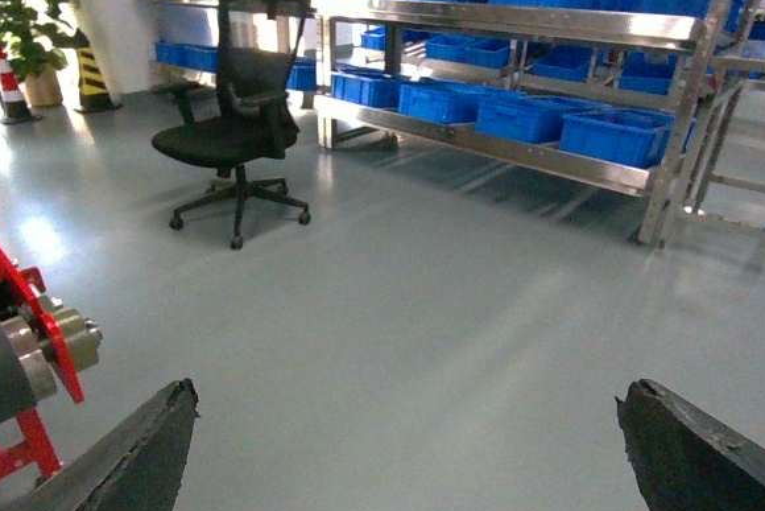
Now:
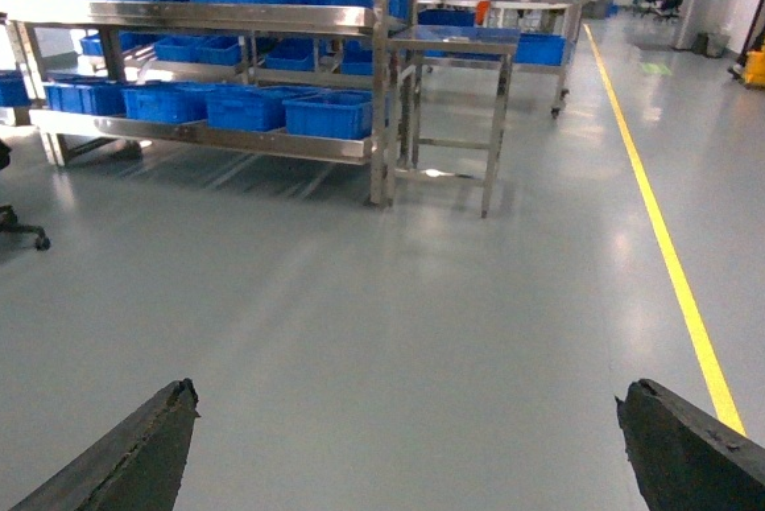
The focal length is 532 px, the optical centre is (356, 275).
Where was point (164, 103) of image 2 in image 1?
[436, 102]
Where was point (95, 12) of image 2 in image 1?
[395, 10]
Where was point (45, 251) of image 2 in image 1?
[305, 226]
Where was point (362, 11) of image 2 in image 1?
[691, 21]
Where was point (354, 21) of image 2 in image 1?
[677, 33]
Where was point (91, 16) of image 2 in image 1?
[391, 14]
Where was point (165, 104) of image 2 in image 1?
[437, 104]
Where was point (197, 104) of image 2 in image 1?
[468, 107]
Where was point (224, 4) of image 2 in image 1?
[525, 8]
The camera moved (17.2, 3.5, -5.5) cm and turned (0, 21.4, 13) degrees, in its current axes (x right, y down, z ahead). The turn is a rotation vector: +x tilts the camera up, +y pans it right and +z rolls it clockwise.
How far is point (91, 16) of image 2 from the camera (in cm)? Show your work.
In image 1: (391, 14)
Lens distortion: small
With the camera's turn undone = (391, 14) rotated by (0, -21.4, -13) degrees = (123, 18)
Disparity in x = 123 − 91 = 32 px
Pixels from centre = 123 − 356 = -233 px
Depth = (focal length × move right − pixels from centre × move ahead) / disparity = (532 × 17.2 − (-233) × (-5.5)) / 32 = (9150.4 − 1281.5) / 32 = 7868.9 / 32 = 245.9 cm
